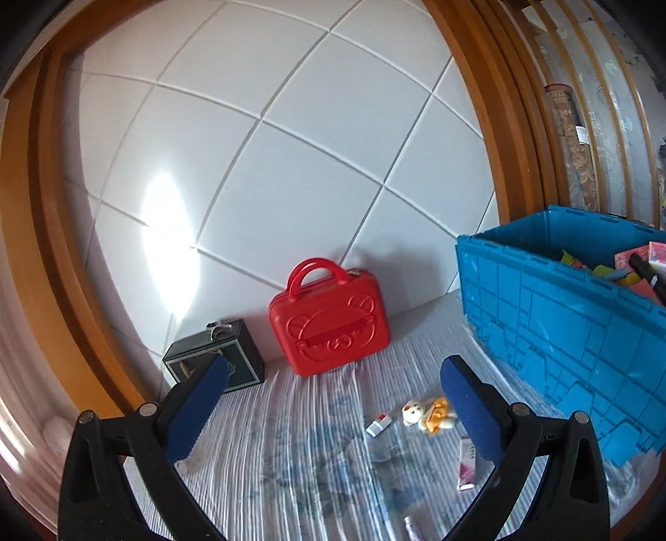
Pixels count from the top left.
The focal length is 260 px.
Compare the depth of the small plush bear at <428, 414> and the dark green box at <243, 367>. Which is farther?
The dark green box.

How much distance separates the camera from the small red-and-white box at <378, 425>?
~45.0 cm.

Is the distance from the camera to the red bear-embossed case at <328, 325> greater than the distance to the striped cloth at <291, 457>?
Yes.

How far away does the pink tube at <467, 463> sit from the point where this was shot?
~30.2 cm.

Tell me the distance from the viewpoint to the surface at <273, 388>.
~67.3 cm.

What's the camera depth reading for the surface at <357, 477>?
~36.5 cm.

